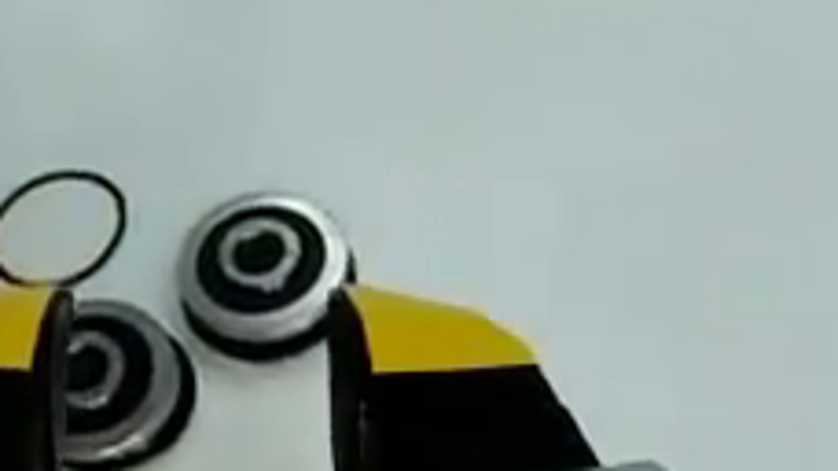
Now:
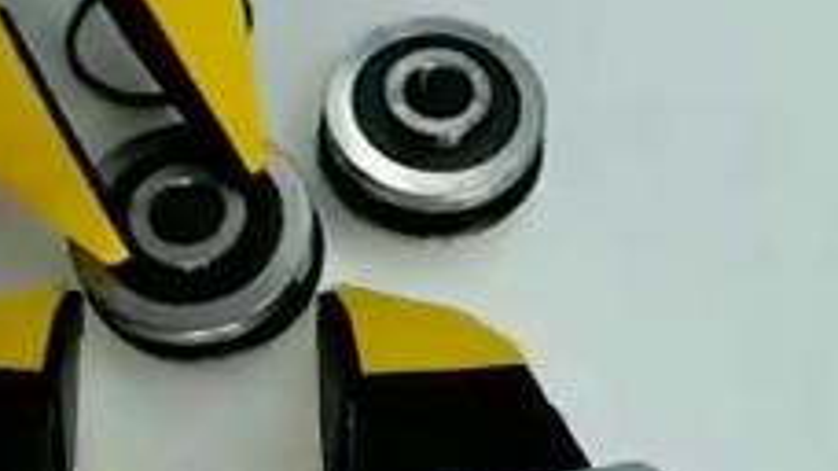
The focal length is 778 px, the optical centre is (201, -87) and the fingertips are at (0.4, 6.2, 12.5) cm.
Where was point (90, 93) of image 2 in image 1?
[7, 281]
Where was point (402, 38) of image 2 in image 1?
[231, 213]
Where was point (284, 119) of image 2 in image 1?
[149, 286]
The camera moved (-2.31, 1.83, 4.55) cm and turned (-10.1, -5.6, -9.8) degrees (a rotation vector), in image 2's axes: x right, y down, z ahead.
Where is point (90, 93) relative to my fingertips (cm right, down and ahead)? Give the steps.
In image 1: (7, 281)
Lens distortion: too large to triangulate
Depth ≈ 16.8 cm
Right of the camera ≈ -2.5 cm
Down from the camera ≈ 4.0 cm
From the fingertips = (right, down, depth) − fingertips = (-2.5, 4.0, 16.8) − (0.4, 6.2, 12.5) = (-2.9, -2.2, 4.3) cm
Is that point where the fingertips would close? no
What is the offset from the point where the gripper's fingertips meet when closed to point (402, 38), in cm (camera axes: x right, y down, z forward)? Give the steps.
In image 1: (231, 213)
Lens distortion: small
Without the rotation = (231, 213) rotated by (10.1, 5.6, 9.8) degrees = (266, 73)
Shift in x = 266 − 402 = -136 px
Pixels from centre = 266 − 201 = 65 px
Depth = (focal length × move right − pixels from centre × move ahead) ÷ shift = (778 × (-2.31) − 65 × 4.55) ÷ (-136) = (-1797.18 − 295.75) ÷ (-136) = -2092.93 ÷ (-136) = 15.4 cm
Right of the camera ≈ 4.1 cm
Down from the camera ≈ 2.6 cm
From the fingertips = (right, down, depth) − fingertips = (4.1, 2.6, 15.4) − (0.4, 6.2, 12.5) = (3.7, -3.6, 2.9) cm
Is that point where the fingertips would close? no
